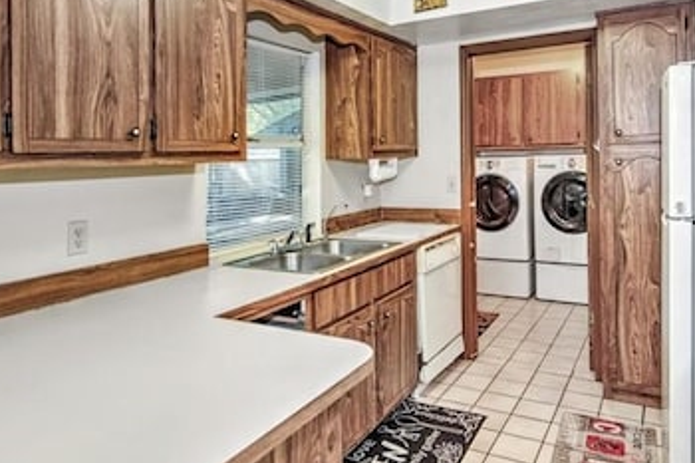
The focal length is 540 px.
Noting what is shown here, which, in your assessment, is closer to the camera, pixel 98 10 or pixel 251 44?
pixel 98 10

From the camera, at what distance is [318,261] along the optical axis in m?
2.85

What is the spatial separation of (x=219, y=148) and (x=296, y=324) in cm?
74

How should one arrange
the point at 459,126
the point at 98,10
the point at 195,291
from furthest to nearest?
the point at 459,126 > the point at 195,291 > the point at 98,10

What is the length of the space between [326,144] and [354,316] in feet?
3.80

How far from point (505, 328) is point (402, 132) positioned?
1893 mm

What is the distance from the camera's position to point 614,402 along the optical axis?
3127 mm

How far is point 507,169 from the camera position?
16.9ft

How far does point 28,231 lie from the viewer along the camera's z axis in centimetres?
174

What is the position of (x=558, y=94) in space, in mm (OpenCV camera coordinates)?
(1974, -1298, 4907)

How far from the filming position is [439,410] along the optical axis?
3.05 meters

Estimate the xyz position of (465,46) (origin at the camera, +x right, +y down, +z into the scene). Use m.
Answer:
(0.79, -1.24, 3.47)

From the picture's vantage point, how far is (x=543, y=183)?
4.99 m

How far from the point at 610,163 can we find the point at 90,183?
2.64 metres

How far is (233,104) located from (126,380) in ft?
4.04

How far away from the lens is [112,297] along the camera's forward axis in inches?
75.7

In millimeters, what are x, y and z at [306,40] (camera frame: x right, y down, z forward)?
(-238, -1127, 3044)

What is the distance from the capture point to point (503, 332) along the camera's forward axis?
14.2 ft

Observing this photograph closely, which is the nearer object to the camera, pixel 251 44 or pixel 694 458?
pixel 694 458

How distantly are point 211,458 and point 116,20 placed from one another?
1351mm

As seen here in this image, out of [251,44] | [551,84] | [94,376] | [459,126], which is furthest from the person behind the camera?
[551,84]

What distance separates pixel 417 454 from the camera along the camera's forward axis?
263 cm

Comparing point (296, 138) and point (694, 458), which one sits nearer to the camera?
point (694, 458)
